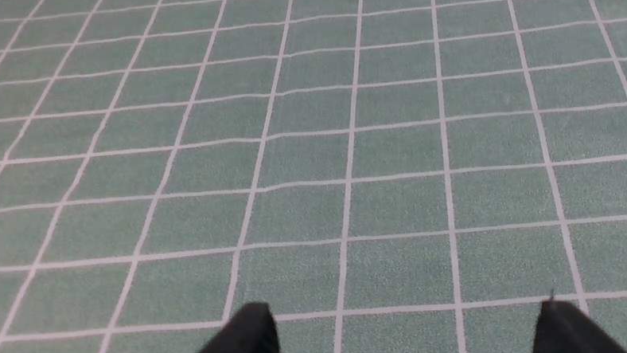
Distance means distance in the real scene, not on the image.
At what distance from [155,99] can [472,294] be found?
0.233 meters

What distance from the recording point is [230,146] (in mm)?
386

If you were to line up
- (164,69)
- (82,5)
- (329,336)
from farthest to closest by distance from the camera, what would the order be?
(82,5)
(164,69)
(329,336)

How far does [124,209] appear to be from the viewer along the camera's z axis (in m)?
0.365

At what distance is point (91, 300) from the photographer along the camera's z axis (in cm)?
32.4

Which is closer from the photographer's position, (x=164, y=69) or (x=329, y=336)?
(x=329, y=336)

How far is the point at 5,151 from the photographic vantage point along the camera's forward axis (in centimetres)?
41.9

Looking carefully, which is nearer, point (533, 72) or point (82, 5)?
point (533, 72)

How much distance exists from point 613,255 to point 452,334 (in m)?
0.075

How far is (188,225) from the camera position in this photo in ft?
1.139

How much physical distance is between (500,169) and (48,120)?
262 millimetres

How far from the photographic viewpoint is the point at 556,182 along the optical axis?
319 millimetres

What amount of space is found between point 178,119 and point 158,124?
1.1 centimetres

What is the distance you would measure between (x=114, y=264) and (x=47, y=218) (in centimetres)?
5.5

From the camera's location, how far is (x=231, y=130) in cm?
39.6

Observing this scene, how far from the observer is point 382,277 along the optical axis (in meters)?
0.300

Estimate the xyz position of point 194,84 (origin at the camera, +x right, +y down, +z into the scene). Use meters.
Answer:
(-0.070, -0.054, 0.436)

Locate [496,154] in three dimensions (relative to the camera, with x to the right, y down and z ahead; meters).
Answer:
(0.089, -0.011, 0.341)

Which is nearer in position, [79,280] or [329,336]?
[329,336]

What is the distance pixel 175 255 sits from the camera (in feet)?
1.095

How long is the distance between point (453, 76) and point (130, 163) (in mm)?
180

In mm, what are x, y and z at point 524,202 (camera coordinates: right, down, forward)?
(94, 12, 314)

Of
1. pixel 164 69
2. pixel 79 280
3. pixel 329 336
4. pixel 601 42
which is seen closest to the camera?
pixel 329 336
